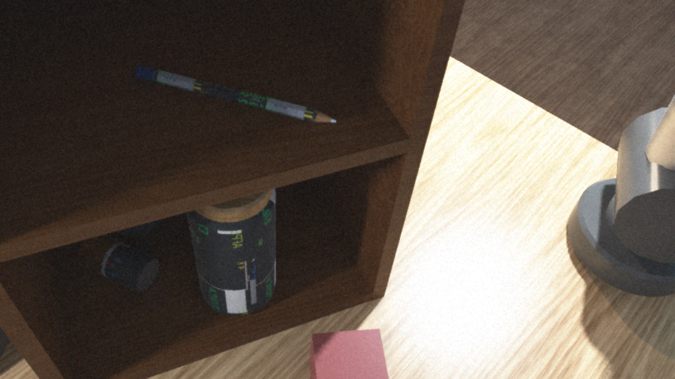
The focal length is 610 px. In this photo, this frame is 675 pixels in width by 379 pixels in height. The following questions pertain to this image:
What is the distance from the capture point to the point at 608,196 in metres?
0.62

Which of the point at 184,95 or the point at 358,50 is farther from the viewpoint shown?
the point at 358,50

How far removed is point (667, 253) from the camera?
550 millimetres

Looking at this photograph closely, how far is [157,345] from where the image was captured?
50.7cm

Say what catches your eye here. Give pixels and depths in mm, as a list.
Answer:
- jar (236, 252): 450 mm
- pencil (231, 95): 404 mm

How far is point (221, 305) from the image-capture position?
51.4 centimetres

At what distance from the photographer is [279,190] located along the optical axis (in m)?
0.62

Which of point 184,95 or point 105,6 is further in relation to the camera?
point 105,6

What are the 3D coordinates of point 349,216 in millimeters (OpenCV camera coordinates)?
(11, 24, 558)

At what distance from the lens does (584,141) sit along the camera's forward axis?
28.57 inches

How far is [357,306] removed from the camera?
56.1cm

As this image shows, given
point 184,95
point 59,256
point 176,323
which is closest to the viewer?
point 184,95

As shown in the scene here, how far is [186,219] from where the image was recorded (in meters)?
0.59

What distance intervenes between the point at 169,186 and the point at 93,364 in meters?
0.22

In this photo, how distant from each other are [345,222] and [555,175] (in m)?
0.27

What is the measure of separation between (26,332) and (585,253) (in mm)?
491

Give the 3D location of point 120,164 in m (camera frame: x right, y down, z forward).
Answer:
(-0.131, -0.015, 0.368)

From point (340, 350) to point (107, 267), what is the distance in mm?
213
